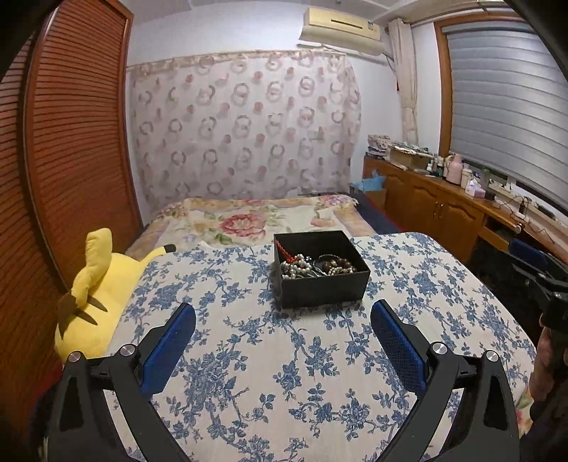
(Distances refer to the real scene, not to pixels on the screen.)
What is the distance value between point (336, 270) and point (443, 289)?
218 mm

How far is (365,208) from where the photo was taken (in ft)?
4.58

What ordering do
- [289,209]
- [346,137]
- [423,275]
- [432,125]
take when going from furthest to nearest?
[346,137]
[432,125]
[289,209]
[423,275]

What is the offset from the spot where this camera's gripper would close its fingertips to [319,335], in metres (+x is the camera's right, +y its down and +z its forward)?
(0.047, 0.088, 0.137)

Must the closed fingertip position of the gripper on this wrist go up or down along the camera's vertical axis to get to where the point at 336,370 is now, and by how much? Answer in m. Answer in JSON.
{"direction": "down", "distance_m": 0.116}

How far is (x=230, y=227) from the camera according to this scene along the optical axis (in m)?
1.18

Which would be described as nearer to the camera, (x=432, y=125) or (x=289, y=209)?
(x=289, y=209)

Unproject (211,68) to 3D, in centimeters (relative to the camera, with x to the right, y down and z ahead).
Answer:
(-67.9, -162.2, 148.8)

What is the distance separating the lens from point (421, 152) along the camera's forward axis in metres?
1.50

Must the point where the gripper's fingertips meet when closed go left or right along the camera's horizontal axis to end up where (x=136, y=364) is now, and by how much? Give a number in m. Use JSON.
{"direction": "left", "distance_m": 0.053}

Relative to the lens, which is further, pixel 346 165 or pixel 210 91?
pixel 346 165

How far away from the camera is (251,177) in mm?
2101

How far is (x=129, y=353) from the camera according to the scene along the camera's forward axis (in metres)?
0.06

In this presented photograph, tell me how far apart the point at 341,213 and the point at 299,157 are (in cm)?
104.4

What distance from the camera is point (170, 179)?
6.313 feet

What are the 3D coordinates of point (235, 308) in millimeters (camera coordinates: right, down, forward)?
(-73, 99, 310)

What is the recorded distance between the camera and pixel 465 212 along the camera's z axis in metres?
1.05

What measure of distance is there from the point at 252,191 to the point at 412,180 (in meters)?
1.53

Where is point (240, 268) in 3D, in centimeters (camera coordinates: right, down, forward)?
(-7.9, 4.9, 39.4)

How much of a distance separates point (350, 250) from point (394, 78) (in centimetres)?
263.8

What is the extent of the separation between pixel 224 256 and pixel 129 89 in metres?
2.27

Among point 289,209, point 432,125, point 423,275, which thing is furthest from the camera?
point 432,125

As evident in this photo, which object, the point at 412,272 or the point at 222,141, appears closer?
the point at 412,272

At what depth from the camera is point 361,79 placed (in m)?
1.76

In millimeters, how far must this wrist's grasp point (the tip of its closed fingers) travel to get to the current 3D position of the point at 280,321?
177

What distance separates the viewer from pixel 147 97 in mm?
1457

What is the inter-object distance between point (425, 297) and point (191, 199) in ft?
4.72
